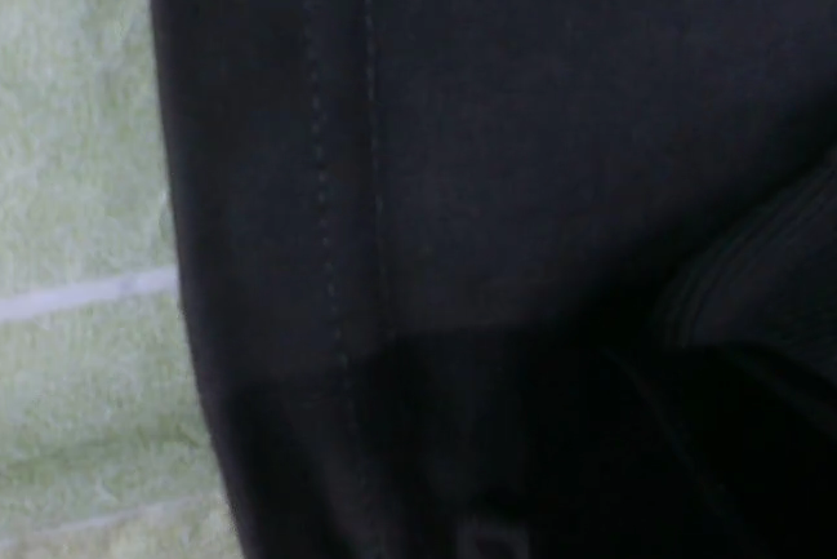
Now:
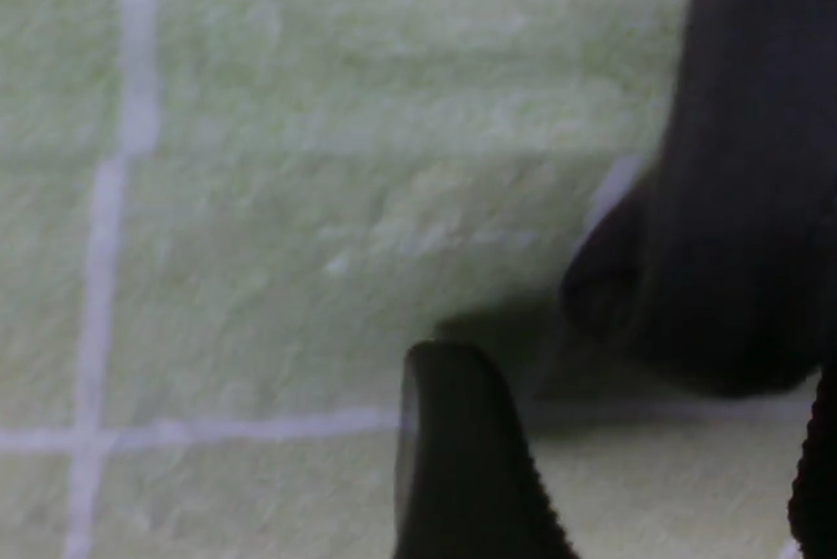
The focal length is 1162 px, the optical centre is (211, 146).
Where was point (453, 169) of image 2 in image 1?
[120, 528]
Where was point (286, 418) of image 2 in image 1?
out of view
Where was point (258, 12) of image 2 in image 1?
out of view
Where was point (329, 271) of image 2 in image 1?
out of view
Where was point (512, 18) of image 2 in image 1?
[112, 415]
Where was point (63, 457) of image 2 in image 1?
out of view
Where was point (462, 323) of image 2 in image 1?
out of view
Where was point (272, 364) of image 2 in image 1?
out of view
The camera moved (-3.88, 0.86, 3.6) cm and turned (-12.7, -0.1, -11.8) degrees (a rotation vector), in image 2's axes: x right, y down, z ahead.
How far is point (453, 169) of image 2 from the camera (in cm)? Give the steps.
Same point in image 1: (120, 528)
Lens distortion: small
Without the rotation = (120, 528) rotated by (12.7, 0.1, 11.8) degrees = (79, 235)
Shift in x = 79 − 453 = -374 px
Pixels from centre = 79 − 211 = -132 px
Depth = (focal length × move right − pixels from centre × move ahead) / shift = (1162 × (-3.88) − (-132) × 3.6) / (-374) = (-4508.56 − (-475.2)) / (-374) = -4033.36 / (-374) = 10.8 cm
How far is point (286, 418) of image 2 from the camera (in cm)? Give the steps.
Same point in image 1: out of view, so can't triangulate
Depth by eye ≈ 12.6 cm
